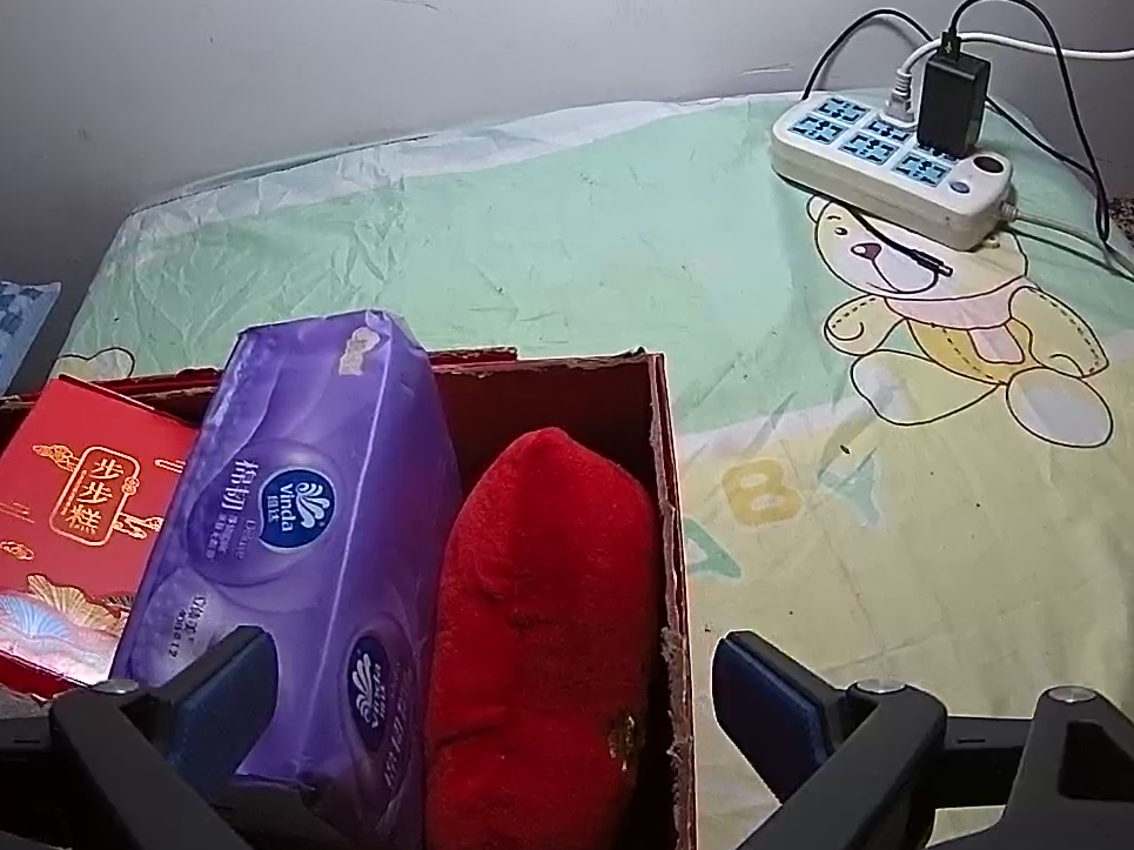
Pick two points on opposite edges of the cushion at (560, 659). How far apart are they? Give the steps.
True size: about 6.0 cm
Edge pixels: (435, 646), (650, 669)
Size in pixels = sqrt((650 - 435)^2 + (669 - 646)^2) = 216 px
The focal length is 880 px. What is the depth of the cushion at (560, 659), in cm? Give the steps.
Distance = focal length * true size / size in pixels = 880 * 6.0 / 216 = 24.4 cm
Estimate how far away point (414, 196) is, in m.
0.611
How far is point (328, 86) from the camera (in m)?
0.624
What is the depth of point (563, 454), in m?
0.254
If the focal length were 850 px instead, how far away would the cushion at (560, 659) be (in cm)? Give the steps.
Distance = focal length * true size / size in pixels = 850 * 6.0 / 216 = 23.6 cm
